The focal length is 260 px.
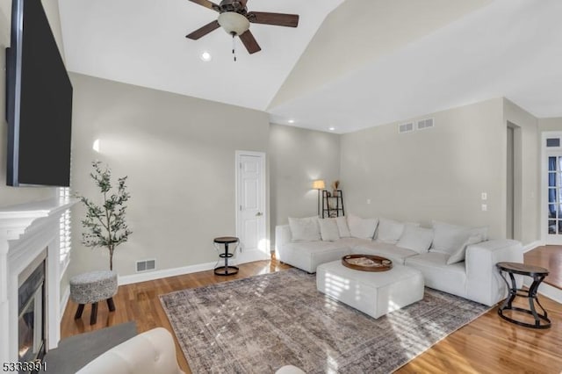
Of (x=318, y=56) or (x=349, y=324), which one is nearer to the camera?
(x=349, y=324)

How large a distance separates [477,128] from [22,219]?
5589 millimetres

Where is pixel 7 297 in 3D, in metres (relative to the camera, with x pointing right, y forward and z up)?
(-1.14, 1.08, -0.46)

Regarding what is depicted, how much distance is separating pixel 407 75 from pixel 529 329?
3168mm

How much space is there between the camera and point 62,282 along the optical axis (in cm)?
314

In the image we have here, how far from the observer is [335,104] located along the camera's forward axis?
4.57m

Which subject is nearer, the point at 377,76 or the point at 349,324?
the point at 349,324

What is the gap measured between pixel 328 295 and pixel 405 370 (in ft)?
4.58

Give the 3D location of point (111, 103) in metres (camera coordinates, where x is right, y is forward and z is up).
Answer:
(-2.48, 3.79, 1.23)

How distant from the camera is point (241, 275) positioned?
171 inches

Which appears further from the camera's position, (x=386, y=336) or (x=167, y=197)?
(x=167, y=197)

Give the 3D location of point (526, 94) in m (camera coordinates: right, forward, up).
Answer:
(3.93, 4.15, 1.49)

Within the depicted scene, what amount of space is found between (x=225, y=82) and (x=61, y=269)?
3.35 m

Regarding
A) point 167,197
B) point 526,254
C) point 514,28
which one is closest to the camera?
point 514,28

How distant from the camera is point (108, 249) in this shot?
3738mm

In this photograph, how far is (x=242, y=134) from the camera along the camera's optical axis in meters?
4.99

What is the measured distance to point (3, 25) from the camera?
3.78 ft

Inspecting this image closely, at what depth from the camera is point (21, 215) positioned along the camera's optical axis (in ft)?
3.25

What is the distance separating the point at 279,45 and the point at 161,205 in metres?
3.09

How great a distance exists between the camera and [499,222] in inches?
162

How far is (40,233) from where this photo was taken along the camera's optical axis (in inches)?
61.8

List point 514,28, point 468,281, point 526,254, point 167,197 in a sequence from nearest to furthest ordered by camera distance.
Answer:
point 514,28
point 468,281
point 167,197
point 526,254

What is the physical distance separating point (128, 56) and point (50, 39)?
86.0 inches
